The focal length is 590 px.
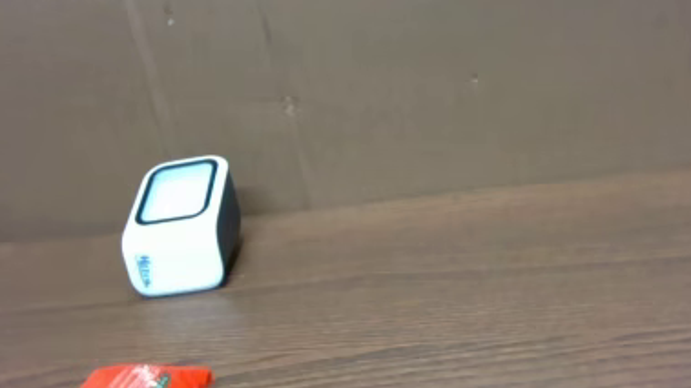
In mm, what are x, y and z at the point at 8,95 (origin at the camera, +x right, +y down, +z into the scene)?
(-385, -112, 684)

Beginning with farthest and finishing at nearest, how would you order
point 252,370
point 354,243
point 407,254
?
1. point 354,243
2. point 407,254
3. point 252,370

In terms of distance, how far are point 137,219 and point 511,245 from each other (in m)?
0.338

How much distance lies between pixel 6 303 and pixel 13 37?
0.287 m

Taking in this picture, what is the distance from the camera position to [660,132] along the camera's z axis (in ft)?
1.871

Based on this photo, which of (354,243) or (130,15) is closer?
(354,243)

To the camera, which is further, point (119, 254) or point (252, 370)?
point (119, 254)

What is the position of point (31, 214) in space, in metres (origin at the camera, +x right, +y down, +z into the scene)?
(-0.393, 0.026, 0.747)

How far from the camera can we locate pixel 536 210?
21.81 inches

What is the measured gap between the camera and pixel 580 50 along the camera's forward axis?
554 millimetres

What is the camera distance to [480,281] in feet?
1.523

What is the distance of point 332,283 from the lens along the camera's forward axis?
0.506 m

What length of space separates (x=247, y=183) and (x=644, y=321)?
433mm

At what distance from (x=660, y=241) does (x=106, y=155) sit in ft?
1.903

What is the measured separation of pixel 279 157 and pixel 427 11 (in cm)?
21.7

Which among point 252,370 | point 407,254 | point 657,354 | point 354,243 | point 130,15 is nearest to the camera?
point 657,354

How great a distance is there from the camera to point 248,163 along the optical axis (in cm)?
66.0

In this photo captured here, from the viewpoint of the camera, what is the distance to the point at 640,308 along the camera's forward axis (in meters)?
0.393

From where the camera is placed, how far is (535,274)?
1.500 feet

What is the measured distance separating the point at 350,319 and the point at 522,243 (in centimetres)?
16.7

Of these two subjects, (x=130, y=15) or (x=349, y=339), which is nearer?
(x=349, y=339)

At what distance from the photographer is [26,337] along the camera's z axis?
0.520 meters

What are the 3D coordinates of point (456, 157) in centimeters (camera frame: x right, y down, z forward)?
(11.6, -3.7, 61.6)
